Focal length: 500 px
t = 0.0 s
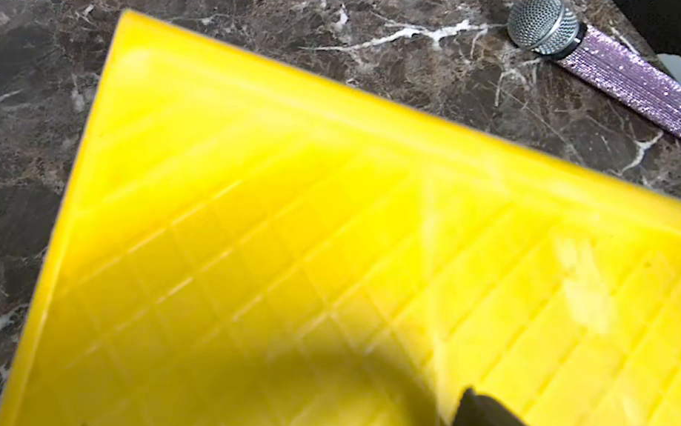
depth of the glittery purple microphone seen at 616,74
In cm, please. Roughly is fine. About 55 centimetres
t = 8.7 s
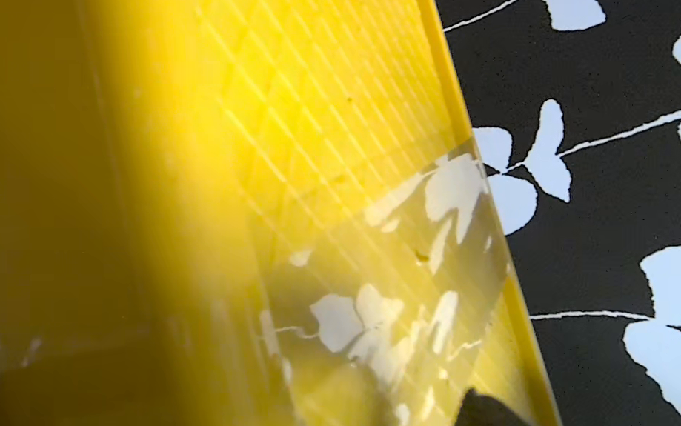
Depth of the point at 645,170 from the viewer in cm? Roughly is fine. About 69 centimetres
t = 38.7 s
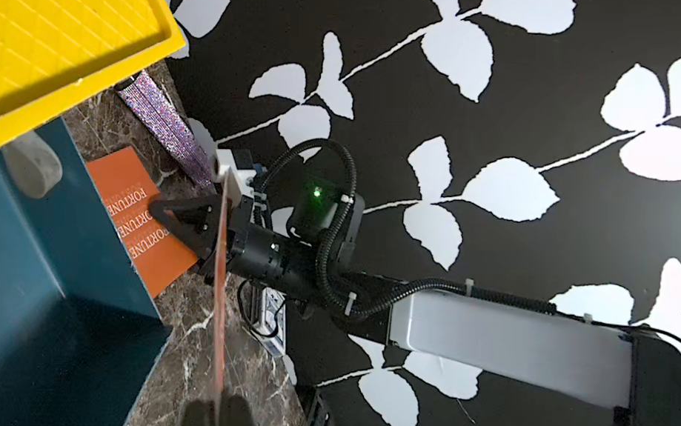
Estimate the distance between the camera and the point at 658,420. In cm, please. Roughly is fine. About 43 centimetres
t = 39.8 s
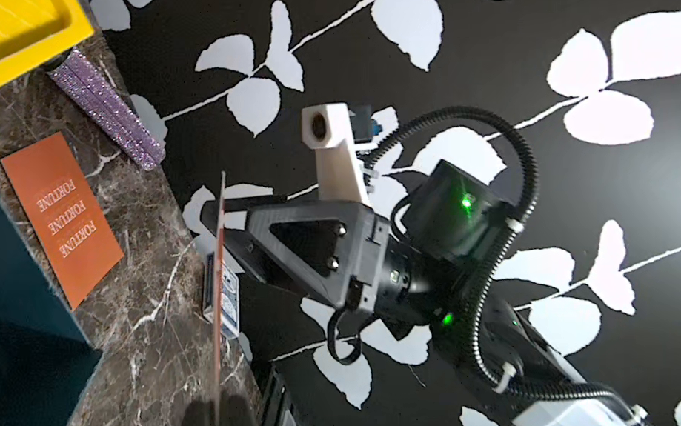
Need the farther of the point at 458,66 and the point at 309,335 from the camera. The point at 309,335
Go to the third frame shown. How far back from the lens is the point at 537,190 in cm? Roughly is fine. About 74 centimetres
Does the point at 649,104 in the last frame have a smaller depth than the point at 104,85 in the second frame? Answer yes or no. No
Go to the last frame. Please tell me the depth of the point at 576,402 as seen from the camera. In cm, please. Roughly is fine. About 40 centimetres
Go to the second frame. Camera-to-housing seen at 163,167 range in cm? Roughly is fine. About 6 centimetres
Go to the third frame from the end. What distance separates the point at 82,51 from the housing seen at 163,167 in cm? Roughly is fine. About 2 centimetres
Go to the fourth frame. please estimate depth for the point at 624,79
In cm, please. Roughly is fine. About 67 centimetres
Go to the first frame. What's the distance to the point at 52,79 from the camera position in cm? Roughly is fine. About 30 centimetres
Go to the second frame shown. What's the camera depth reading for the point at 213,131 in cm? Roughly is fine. About 7 centimetres
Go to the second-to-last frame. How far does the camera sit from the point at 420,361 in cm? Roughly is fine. About 82 centimetres
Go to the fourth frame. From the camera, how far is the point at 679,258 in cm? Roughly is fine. About 74 centimetres
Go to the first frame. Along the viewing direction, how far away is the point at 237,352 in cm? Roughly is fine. About 9 centimetres
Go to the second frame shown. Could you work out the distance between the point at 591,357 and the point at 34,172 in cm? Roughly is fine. About 76 centimetres
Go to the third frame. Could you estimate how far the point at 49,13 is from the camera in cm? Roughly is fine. About 14 centimetres
